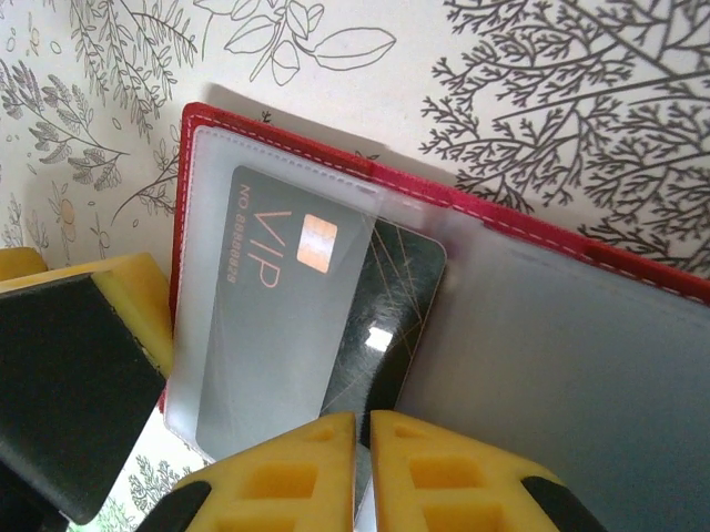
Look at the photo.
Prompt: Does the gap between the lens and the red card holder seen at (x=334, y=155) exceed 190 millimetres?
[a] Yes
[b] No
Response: b

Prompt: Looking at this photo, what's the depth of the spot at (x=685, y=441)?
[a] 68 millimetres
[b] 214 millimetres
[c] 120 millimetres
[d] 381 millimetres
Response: a

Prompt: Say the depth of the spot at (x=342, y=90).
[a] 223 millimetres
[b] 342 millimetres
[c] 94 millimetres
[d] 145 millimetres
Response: c

